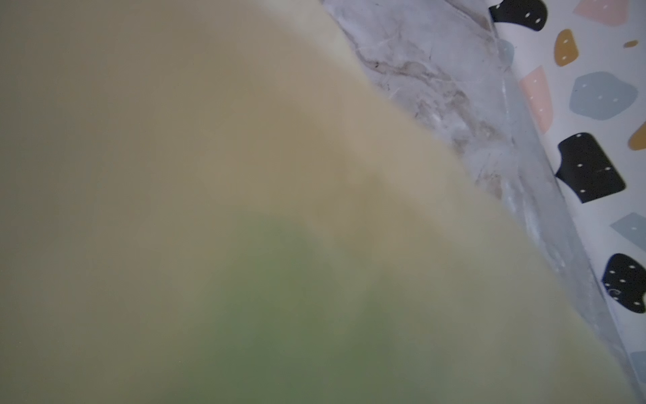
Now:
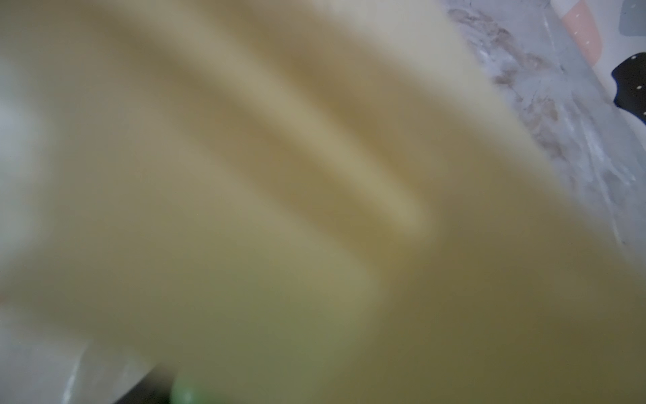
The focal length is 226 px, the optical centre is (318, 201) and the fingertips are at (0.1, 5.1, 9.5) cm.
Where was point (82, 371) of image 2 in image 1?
out of view
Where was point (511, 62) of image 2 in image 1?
[464, 130]
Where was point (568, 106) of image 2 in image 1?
[513, 184]
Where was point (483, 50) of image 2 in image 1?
[436, 113]
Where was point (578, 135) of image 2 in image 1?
[518, 216]
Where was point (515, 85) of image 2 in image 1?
[465, 158]
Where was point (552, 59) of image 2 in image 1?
[504, 129]
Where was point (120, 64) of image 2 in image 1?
out of view
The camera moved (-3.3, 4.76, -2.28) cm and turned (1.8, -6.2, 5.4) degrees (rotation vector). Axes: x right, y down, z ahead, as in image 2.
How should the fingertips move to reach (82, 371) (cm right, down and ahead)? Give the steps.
Match in image 1: out of view, so can't triangulate
Depth ≈ 8.7 cm
Right of the camera ≈ -9.1 cm
Down from the camera ≈ 6.2 cm
From the fingertips = (right, down, depth) - fingertips = (-9.1, 6.2, 8.7) - (0.1, 5.1, 9.5) = (-9.2, 1.1, -0.8) cm
Would the fingertips close on that exact spot? no
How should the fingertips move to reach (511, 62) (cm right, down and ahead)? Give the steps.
Match in image 1: (464, 130)
Lens distortion: small, but non-square pixels can throw off triangulation
Depth ≈ 17.6 cm
Right of the camera ≈ 15.1 cm
Down from the camera ≈ -10.1 cm
From the fingertips = (right, down, depth) - fingertips = (15.1, -10.1, 17.6) - (0.1, 5.1, 9.5) = (15.0, -15.2, 8.1) cm
Would the fingertips close on that exact spot? no
